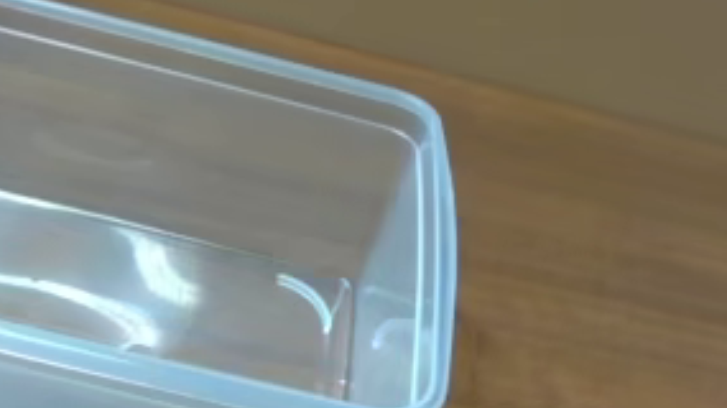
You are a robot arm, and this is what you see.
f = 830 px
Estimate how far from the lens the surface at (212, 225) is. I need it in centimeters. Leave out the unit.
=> 39.6
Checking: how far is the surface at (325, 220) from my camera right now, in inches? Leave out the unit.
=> 15.2
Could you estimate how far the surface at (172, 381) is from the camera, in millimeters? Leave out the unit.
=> 205
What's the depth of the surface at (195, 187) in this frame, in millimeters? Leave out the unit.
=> 384
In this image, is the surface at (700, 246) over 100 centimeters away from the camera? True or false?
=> false
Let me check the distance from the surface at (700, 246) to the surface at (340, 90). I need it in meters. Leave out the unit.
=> 0.280
